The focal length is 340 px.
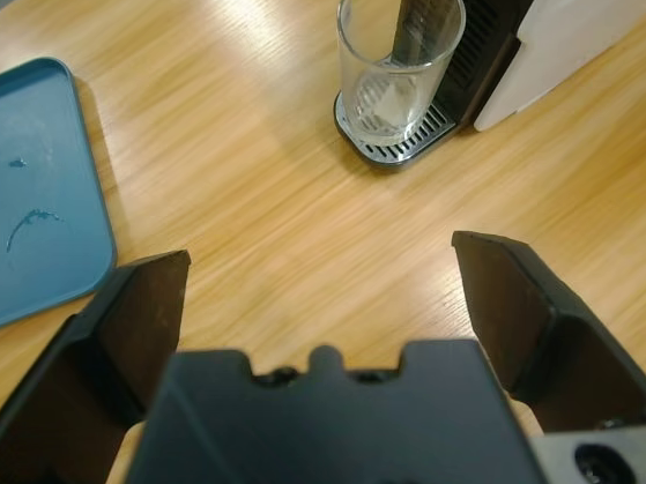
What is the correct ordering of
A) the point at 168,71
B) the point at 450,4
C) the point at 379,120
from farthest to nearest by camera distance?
the point at 168,71, the point at 379,120, the point at 450,4

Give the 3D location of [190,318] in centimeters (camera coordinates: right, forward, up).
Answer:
(-10.8, 27.4, -6.2)

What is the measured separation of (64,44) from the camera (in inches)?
13.87

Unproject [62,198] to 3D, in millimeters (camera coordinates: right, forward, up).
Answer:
(-229, 305, 38)

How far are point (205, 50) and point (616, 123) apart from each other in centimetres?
37.4

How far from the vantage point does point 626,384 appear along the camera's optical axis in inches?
2.32

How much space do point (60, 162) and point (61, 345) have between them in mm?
321

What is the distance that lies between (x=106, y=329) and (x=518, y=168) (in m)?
0.316

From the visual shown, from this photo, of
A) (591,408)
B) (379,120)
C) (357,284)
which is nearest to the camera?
(591,408)

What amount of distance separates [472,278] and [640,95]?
1.104 ft

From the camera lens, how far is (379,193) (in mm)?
295

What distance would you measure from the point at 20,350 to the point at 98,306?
28.6 cm

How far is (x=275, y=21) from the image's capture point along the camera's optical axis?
34.6 cm

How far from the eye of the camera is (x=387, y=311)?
10.55 inches

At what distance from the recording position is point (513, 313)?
0.283 ft

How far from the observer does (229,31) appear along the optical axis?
345mm

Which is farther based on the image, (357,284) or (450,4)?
(357,284)

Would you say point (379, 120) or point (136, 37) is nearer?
point (379, 120)

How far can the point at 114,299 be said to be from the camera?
8.1 cm

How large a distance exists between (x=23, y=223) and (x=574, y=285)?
1.524 feet

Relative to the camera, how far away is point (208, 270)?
284mm

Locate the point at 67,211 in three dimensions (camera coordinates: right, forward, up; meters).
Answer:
(-0.222, 0.302, 0.026)

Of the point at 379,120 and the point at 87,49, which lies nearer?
the point at 379,120
